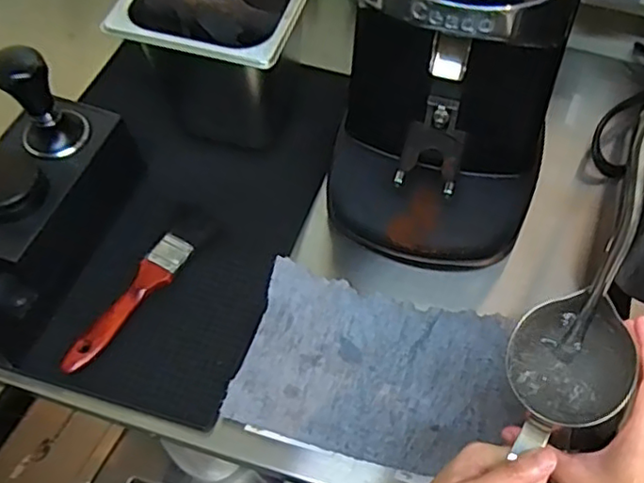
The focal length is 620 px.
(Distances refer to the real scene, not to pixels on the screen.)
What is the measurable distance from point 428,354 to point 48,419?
480 mm

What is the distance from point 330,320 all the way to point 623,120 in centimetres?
46.6

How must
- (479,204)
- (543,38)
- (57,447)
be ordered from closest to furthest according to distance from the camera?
(543,38) → (479,204) → (57,447)

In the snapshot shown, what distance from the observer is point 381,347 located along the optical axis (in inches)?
21.57

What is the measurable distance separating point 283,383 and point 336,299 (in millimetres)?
96

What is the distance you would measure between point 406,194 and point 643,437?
12.84 inches

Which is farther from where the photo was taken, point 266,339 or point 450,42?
point 266,339

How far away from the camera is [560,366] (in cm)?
38.3

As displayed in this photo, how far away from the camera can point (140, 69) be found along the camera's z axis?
699mm

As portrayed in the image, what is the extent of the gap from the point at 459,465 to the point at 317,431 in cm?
17.6

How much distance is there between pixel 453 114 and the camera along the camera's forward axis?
21.82 inches

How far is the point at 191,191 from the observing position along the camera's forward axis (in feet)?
2.13

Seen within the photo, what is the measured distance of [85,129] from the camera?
60.3 centimetres

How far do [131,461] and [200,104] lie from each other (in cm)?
58.0

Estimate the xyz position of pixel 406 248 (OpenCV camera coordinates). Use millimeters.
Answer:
(81, 8, 574)

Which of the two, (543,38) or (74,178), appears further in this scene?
(74,178)

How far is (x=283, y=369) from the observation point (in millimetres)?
545

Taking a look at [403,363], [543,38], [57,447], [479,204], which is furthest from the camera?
[57,447]

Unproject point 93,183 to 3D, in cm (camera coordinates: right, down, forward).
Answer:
(-20.8, -5.1, 60.0)

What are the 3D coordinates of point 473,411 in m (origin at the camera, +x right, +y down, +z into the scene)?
(0.133, 0.149, 0.514)

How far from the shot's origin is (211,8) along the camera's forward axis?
0.60 metres

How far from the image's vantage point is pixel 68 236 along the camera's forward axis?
0.58 m
